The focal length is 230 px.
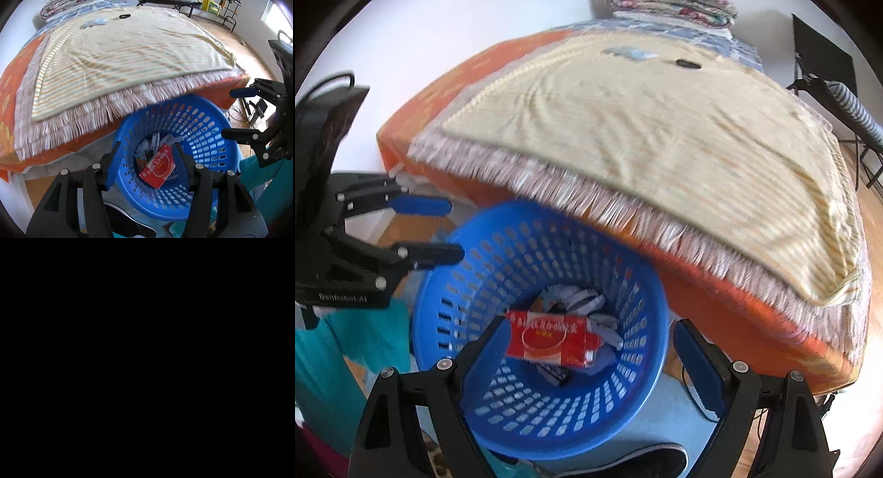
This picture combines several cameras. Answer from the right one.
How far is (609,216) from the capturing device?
0.148 m

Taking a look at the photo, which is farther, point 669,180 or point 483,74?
point 483,74

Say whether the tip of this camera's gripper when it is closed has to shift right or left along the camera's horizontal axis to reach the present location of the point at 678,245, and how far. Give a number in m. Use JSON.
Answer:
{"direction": "right", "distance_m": 0.054}

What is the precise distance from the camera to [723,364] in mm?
69

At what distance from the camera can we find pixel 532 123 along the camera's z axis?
0.621ft

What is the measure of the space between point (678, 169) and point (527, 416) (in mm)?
288

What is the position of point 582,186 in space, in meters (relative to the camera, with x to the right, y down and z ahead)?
(-0.006, -0.050, 0.157)

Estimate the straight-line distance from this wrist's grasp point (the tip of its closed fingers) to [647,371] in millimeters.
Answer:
70

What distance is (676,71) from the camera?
22.6 cm

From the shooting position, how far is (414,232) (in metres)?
0.564

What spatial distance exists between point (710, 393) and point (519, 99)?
313mm

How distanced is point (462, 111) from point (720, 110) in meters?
0.325

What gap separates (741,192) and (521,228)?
23.1cm

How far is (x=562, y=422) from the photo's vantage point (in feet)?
0.615

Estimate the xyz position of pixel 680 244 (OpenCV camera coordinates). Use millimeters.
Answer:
(57, -8, 137)

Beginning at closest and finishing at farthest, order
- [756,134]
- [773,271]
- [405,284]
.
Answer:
[773,271]
[756,134]
[405,284]

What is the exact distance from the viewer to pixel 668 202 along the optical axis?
142mm

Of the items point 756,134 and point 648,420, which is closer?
point 756,134

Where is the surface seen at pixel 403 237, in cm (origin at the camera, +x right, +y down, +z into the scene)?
(-63.0, -6.1, 56.4)

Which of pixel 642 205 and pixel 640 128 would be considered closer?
pixel 642 205

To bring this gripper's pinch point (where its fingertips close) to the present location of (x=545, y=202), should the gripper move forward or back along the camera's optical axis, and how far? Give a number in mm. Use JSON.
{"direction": "forward", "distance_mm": 29}

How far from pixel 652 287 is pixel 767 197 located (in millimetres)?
127

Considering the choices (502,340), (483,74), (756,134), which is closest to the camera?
(502,340)

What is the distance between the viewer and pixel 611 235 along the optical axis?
0.494 feet

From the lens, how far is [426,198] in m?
0.149

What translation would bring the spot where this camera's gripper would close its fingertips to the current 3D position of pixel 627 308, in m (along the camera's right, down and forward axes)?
(0.045, 0.031, 0.157)

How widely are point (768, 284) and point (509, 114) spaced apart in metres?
0.291
